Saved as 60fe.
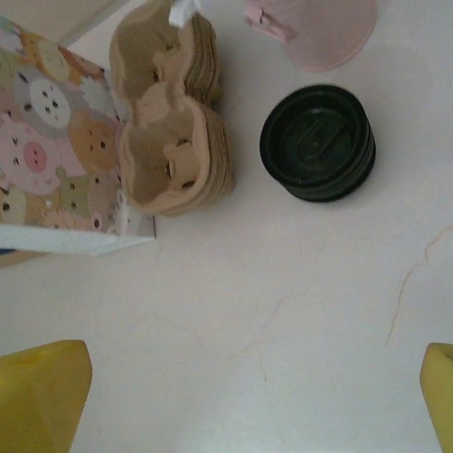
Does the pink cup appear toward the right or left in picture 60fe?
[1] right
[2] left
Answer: [1] right
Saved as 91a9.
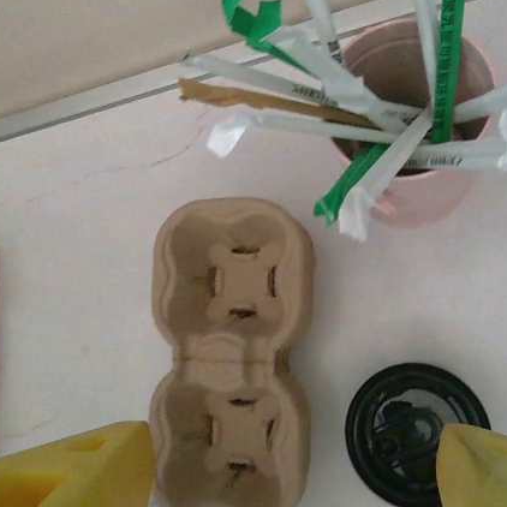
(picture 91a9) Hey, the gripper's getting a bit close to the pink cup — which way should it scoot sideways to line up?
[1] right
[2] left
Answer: [1] right
